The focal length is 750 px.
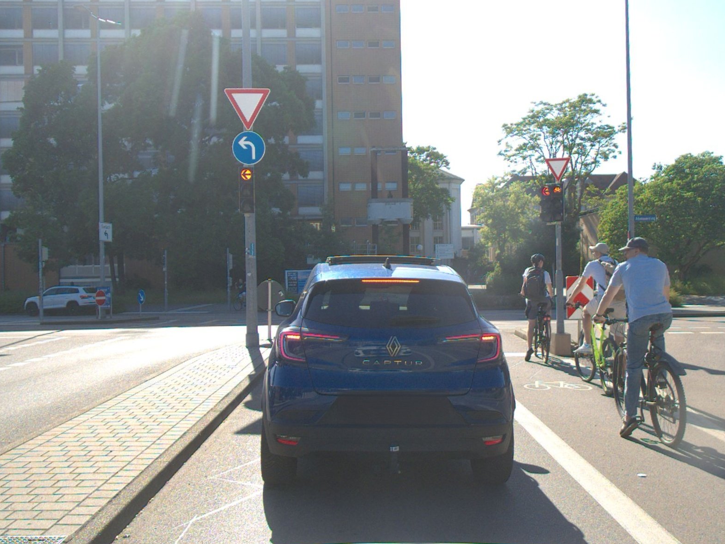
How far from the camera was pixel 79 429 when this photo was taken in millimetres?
6702

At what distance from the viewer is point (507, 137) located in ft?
227

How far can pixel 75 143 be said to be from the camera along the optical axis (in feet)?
163

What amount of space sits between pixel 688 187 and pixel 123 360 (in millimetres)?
38047

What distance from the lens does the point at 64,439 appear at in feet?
20.7

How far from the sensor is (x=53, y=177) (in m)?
50.2

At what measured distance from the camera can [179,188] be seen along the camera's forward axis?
51.1m

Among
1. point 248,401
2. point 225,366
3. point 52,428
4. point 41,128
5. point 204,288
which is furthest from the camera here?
point 204,288

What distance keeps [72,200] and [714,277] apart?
47.4 metres

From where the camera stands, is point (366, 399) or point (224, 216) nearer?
point (366, 399)

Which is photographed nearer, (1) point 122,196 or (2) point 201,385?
(2) point 201,385

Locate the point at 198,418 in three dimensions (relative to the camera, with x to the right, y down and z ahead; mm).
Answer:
(-1554, 1325, 7164)

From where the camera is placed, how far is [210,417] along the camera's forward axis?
721 cm

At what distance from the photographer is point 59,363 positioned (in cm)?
1340

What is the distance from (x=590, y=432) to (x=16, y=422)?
5.78m

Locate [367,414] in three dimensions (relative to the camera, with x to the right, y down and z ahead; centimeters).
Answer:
(3, 87, 484)

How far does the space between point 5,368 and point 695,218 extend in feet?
123

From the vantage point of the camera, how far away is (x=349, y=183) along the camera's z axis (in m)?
79.6

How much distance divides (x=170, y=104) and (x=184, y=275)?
10986 mm

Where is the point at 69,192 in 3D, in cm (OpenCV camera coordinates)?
(-1921, -501, 4965)

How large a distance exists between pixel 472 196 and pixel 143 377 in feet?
230

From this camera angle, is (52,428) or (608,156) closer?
(52,428)

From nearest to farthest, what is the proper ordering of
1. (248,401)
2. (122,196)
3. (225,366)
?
(248,401) → (225,366) → (122,196)
